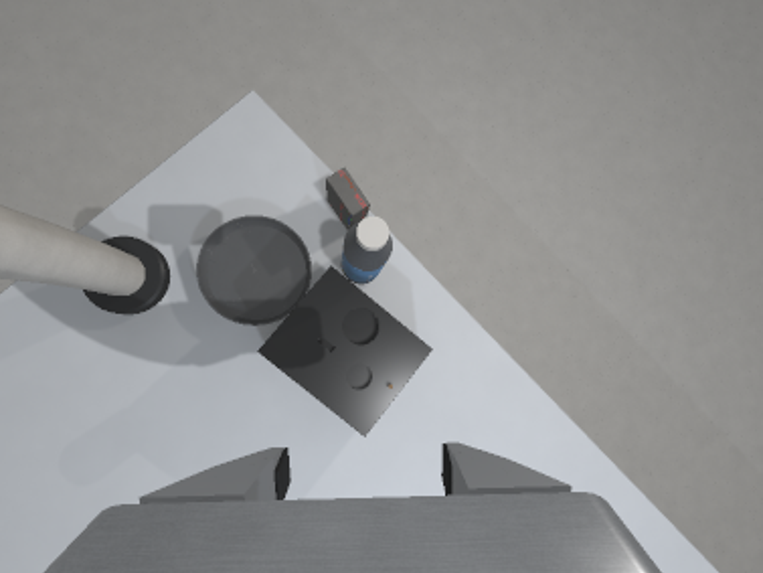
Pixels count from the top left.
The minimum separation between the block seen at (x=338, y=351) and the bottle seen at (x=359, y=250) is 12 millimetres.
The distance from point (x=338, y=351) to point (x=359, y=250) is 113 millimetres.
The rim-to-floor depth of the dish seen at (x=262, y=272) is 16 millimetres.
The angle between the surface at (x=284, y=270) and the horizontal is 0 deg.
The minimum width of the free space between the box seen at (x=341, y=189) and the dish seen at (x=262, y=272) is 57 millimetres.
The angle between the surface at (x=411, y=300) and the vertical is 90 deg.
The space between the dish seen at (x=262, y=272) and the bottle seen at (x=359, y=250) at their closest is 36 millimetres.
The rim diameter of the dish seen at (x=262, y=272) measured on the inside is 128 millimetres.
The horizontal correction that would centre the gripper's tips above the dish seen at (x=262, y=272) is 172 millimetres.
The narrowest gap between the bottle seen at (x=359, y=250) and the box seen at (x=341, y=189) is 18 millimetres.
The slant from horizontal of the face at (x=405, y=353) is 0 deg.
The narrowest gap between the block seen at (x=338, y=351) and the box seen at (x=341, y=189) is 62 millimetres.
